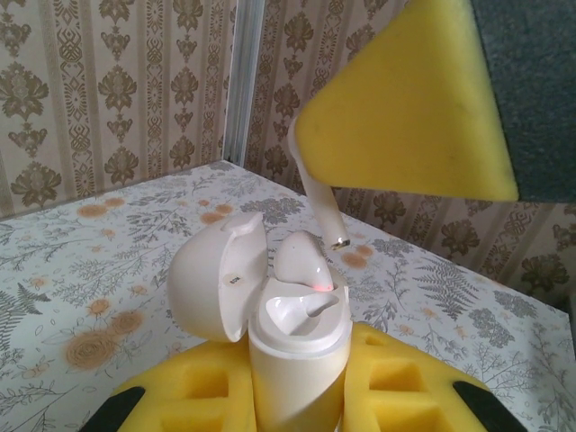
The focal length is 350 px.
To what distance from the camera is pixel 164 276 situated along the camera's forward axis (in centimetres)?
43.7

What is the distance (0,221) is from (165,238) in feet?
0.71

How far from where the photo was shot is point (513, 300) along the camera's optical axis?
0.53 meters

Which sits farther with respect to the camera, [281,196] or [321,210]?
[281,196]

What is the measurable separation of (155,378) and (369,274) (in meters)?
0.48

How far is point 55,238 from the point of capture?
46.3cm

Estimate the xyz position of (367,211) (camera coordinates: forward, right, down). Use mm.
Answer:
(732, 160, -10)

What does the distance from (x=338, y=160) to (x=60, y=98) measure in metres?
0.59

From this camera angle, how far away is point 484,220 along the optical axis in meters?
0.61

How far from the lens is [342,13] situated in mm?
633

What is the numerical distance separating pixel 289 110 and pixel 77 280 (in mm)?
525

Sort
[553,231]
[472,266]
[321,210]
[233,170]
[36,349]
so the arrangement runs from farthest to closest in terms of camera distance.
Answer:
[233,170] > [472,266] > [553,231] > [36,349] > [321,210]

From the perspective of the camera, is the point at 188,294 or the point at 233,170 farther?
the point at 233,170

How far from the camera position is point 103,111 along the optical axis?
57.0 cm

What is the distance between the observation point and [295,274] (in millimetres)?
83

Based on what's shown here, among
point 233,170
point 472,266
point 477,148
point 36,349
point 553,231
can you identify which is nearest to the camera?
point 477,148

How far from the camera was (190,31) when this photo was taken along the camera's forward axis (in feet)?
2.12

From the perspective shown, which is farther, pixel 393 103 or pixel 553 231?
pixel 553 231

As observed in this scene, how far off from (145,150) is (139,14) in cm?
23.0

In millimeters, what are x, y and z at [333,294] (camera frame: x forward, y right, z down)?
(78, 9, 17)

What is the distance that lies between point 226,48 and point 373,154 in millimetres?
767

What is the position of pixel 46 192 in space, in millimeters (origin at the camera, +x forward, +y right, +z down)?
(545, -384, -38)

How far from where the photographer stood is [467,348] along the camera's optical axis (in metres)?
0.42
